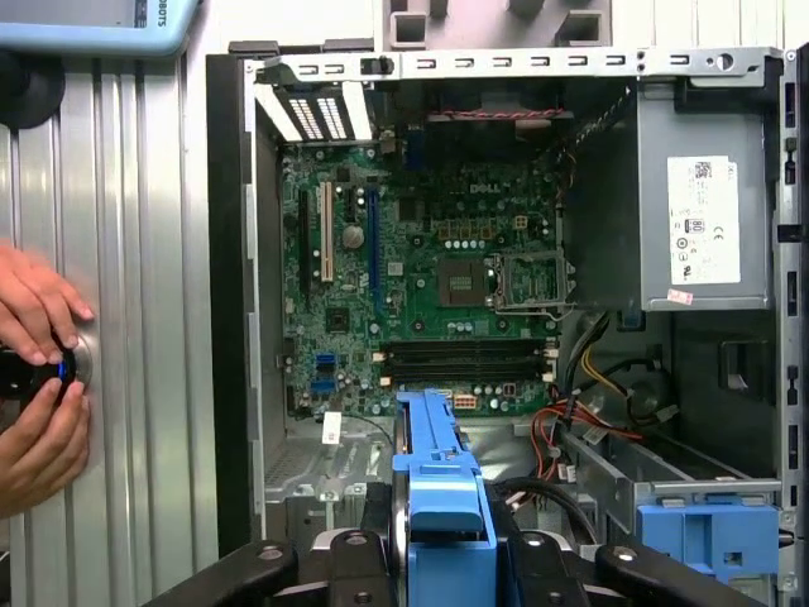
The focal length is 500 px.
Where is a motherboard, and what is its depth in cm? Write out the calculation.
Position in the image: (427, 277)
Edge pixels: (283, 280), (570, 280)
Size in pixels = 570 - 283 = 287 px
Physical size ≈ 24.7 cm
Distance = focal length · physical size / size in pixels = 500 · 24.7 / 287 = 43.0 cm
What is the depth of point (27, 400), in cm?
41.8
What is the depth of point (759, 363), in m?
0.30
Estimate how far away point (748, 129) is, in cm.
30.2
